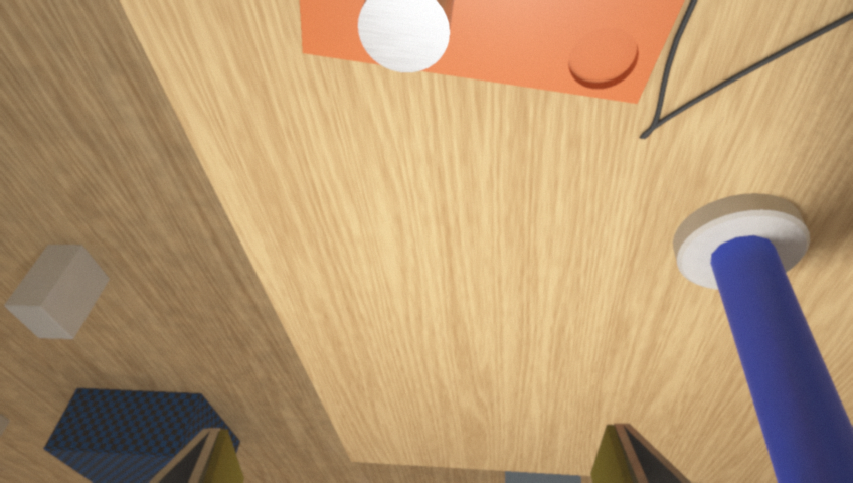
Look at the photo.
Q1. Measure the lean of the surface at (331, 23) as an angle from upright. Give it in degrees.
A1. Approximately 90 deg.

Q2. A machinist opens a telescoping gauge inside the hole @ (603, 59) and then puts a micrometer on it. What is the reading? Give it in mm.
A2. Approximately 39 mm.

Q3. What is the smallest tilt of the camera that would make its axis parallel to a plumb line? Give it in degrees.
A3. Approximately 48 deg.

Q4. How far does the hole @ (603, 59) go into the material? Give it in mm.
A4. Approximately 7 mm.

